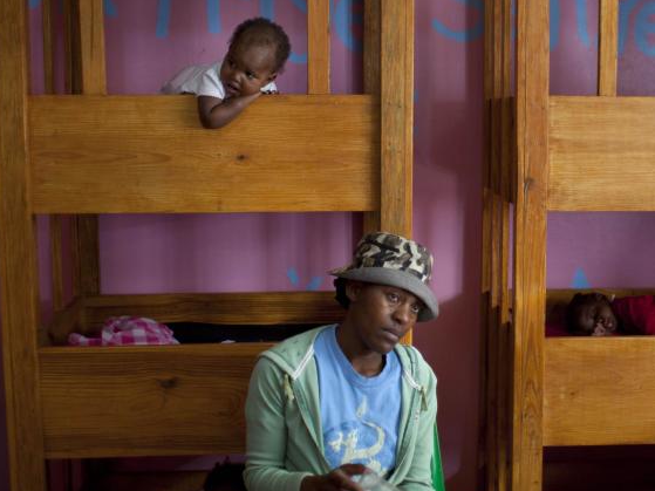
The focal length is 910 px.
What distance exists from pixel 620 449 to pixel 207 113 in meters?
2.06

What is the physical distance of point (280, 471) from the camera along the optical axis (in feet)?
6.07

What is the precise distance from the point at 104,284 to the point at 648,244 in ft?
6.14

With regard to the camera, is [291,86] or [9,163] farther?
[291,86]

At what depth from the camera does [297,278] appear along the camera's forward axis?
312cm

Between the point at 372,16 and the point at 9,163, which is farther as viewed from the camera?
the point at 372,16

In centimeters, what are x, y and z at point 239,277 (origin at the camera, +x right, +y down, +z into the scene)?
(-30, 11, 312)

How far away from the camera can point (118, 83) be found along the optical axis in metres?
3.02

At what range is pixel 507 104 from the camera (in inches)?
96.9

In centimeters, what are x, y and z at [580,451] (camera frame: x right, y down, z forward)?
(93, 76, 327)

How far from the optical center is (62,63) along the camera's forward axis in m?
3.06

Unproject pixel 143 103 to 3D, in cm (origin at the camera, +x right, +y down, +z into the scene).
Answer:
(-44, -34, 220)

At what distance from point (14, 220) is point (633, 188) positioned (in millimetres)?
1526

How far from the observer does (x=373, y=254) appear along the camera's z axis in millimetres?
1877

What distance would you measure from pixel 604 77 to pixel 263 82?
849mm

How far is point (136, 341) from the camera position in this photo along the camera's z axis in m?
2.54

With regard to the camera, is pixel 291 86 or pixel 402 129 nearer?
pixel 402 129

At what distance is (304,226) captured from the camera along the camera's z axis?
3100 millimetres

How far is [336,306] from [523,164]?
33.8 inches

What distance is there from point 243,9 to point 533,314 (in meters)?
1.43

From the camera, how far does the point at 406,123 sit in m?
2.20
